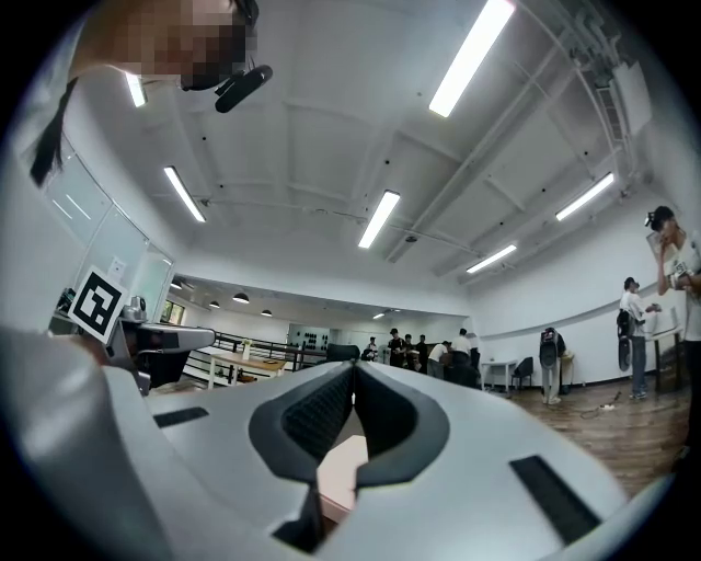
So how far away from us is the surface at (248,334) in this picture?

4.90m

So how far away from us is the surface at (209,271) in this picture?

3.11m

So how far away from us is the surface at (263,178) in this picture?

2.56m

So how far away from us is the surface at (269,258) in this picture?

3.57m

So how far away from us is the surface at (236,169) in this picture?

2.31m

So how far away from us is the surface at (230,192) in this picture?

2.76m

